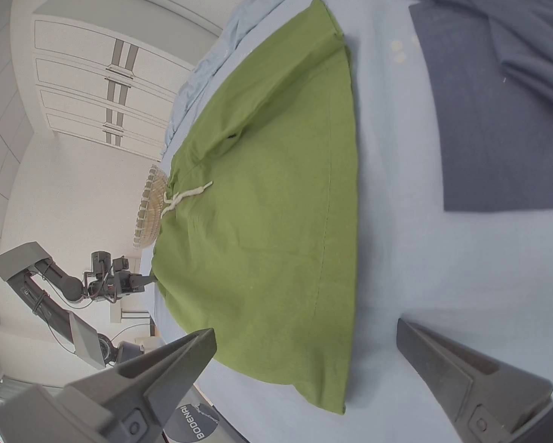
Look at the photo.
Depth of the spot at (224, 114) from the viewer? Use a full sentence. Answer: The camera sees the spot at (224, 114) at a depth of 22.9 cm.
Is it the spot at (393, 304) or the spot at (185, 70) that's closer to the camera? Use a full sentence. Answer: Weighing the spot at (393, 304) against the spot at (185, 70) for camera distance, the nearer is the spot at (393, 304).
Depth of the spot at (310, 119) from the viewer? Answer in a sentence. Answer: The camera's distance to the spot at (310, 119) comes out to 15.2 cm.
